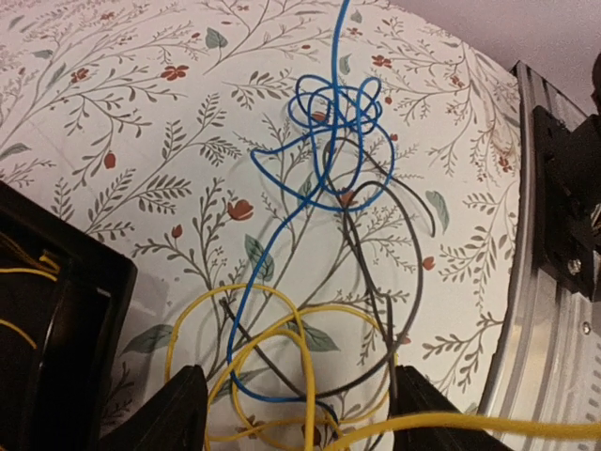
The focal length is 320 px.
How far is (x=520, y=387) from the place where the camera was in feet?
0.44

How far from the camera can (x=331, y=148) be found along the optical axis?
180 mm

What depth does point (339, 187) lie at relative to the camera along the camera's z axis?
0.17 m

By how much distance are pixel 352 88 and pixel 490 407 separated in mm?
216

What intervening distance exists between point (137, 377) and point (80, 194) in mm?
97

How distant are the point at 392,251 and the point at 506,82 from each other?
274 mm

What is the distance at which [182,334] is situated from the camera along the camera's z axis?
0.12m

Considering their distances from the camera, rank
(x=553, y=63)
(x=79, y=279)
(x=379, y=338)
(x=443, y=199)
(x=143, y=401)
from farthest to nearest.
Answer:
(x=553, y=63) > (x=443, y=199) > (x=379, y=338) > (x=143, y=401) > (x=79, y=279)

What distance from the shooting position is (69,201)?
0.455 feet

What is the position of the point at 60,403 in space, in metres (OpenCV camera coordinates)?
(-0.074, 0.057, 0.070)

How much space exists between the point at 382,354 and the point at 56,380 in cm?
13.1

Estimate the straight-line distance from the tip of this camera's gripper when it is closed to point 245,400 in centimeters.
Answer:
3.9

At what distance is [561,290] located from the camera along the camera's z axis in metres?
0.17

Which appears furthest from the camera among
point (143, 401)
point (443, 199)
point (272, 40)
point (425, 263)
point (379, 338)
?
point (272, 40)

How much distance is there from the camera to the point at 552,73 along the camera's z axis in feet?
1.01

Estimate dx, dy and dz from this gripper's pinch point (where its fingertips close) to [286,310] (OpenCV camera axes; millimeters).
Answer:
(-5, -13, 44)

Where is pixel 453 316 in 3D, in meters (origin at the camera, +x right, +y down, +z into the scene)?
(0.081, 0.050, 0.149)

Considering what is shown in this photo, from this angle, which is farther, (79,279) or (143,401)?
(143,401)

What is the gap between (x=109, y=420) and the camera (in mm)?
101

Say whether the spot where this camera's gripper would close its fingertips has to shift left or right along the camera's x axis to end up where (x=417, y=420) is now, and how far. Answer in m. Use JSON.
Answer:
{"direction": "right", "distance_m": 0.032}

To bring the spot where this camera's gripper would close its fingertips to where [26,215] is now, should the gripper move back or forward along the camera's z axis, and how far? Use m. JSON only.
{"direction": "back", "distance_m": 0.023}

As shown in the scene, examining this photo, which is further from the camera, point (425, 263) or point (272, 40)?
point (272, 40)

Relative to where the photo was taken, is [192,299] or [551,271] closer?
[192,299]

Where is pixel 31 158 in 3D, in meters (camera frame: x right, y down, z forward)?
(-0.160, -0.038, 0.144)

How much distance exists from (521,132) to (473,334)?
0.21m

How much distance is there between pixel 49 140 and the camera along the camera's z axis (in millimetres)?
152

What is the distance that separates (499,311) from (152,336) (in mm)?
181
